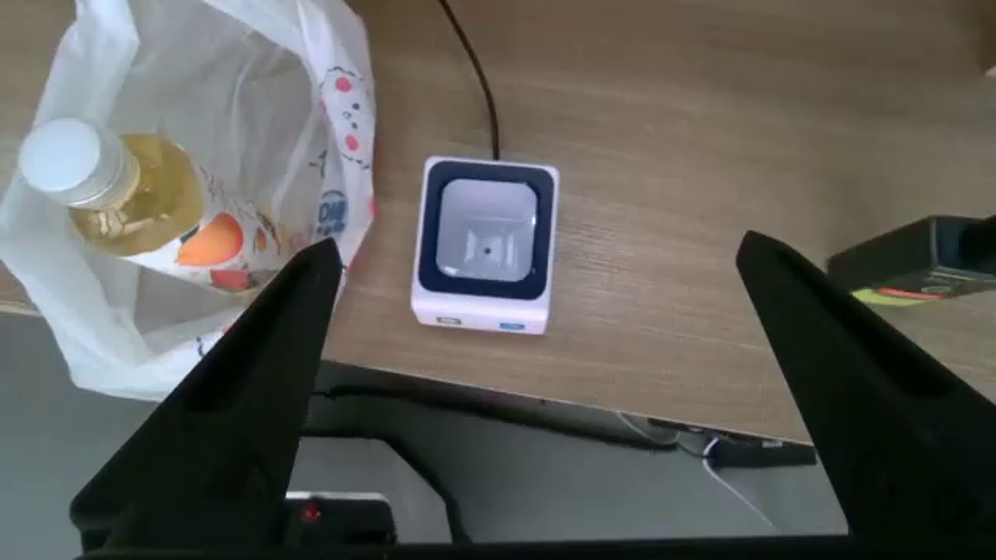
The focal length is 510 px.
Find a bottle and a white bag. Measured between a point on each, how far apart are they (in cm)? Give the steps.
Bottle: at (153, 212), depth ~ 26.7 cm
White bag: at (234, 75), depth ~ 42.9 cm
Offset across the image ~ 14.4 cm
Depth offset = 42.9 - 26.7 = 16.2 cm
Straight-line distance = sqrt(offset across the image**2 + depth offset**2) = sqrt(14.4**2 + 16.2**2) = 21.7 cm
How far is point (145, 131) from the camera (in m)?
0.409
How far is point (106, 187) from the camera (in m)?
0.242
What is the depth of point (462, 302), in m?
0.349
